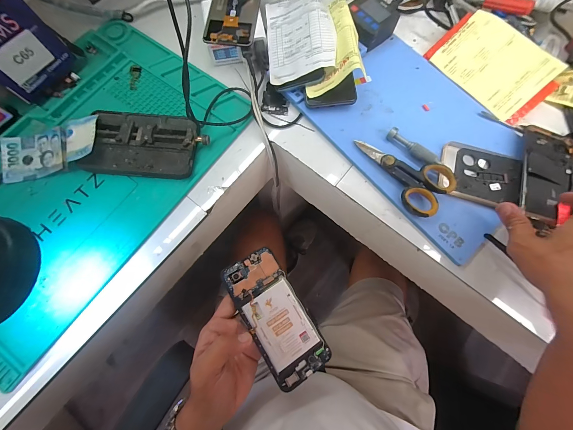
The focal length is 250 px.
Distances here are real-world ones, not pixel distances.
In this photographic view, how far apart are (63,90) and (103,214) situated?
214 millimetres

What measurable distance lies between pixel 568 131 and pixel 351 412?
1.684 ft

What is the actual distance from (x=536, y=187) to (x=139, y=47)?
2.014ft

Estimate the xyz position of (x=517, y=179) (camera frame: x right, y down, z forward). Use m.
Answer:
(0.309, -0.048, 0.339)

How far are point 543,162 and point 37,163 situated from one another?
0.690m

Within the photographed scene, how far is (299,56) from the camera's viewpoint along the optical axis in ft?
1.177

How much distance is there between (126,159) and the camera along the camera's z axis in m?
0.337

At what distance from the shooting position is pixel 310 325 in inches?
12.45

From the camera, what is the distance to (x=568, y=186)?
1.117 feet

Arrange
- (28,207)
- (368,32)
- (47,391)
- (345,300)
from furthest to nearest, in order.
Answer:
1. (345,300)
2. (368,32)
3. (28,207)
4. (47,391)

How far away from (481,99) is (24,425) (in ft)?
2.477

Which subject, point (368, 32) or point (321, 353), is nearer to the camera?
point (321, 353)

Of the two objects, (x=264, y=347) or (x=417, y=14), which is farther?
(x=417, y=14)

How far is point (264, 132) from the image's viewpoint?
0.359m

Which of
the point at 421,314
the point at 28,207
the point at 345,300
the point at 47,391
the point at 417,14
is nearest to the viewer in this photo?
the point at 47,391

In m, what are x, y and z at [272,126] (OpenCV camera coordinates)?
(-0.020, -0.130, 0.369)

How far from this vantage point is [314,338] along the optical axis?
313 millimetres

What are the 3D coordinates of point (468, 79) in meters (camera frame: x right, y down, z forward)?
(0.285, -0.212, 0.396)

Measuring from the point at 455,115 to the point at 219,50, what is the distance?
1.214 ft

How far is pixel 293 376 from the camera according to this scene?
0.299 meters

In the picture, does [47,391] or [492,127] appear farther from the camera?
[492,127]

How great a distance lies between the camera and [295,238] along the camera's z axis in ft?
3.142

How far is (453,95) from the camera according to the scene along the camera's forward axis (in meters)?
0.392
